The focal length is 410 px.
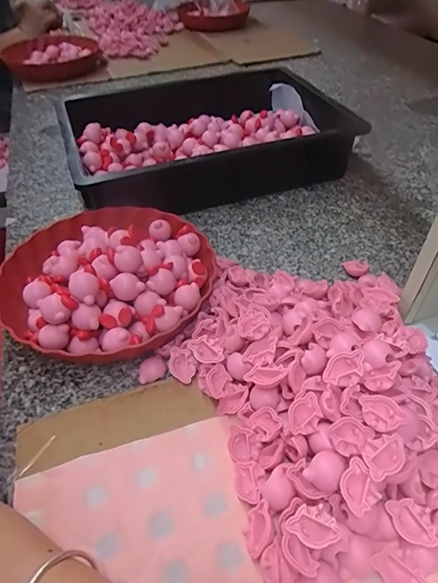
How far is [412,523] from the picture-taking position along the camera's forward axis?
29.7cm

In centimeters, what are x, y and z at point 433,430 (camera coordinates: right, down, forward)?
(16.9, 11.0, 31.9)

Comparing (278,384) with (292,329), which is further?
(292,329)

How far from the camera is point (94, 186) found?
529 millimetres

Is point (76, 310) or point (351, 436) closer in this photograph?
point (351, 436)

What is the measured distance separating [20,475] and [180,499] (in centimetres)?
14.0

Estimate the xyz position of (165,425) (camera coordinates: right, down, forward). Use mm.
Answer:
(-49, 124, 377)

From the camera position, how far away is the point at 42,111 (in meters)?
0.886

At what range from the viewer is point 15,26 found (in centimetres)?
107.5

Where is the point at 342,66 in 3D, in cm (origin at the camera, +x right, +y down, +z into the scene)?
(30.8, -56.3, 103.3)

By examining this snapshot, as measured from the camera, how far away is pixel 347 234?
580 millimetres

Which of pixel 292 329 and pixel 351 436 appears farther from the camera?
pixel 292 329

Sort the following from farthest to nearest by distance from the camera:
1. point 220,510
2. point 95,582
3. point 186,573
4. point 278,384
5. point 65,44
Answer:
point 65,44
point 278,384
point 220,510
point 186,573
point 95,582

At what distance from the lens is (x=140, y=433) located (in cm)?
37.2

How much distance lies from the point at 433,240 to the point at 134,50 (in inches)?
39.66

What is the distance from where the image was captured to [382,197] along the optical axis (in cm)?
63.9

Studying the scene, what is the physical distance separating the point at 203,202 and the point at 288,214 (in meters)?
0.130

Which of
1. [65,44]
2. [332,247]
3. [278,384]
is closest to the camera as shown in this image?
[278,384]

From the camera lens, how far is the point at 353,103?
0.892 metres

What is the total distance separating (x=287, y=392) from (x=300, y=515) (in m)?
0.098

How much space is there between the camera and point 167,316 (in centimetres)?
40.8

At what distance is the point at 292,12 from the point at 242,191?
1.071m

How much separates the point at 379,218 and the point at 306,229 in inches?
4.36
